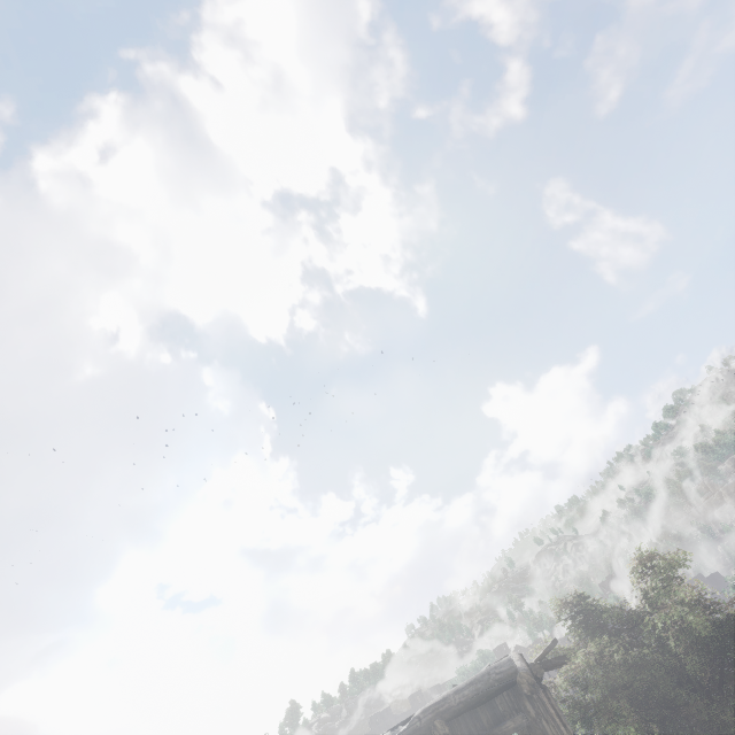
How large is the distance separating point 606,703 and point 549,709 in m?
12.0

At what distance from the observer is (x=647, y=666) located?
52.6 feet

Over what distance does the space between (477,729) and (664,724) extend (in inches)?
535

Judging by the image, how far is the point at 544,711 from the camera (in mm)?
8102

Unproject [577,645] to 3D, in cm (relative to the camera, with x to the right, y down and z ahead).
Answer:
(1110, 1475, 1947)

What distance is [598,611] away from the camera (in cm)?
2073

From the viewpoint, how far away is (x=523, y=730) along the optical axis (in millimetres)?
8008

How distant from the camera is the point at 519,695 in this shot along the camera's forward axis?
841 cm

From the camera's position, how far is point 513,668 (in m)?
8.69

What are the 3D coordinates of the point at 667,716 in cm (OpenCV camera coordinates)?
(1210, 1404, 1480)

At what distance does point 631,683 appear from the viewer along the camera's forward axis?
15.2 metres

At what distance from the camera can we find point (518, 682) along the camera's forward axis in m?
8.48

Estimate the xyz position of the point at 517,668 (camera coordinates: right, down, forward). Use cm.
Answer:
(355, 714, 870)

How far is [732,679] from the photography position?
1739 cm
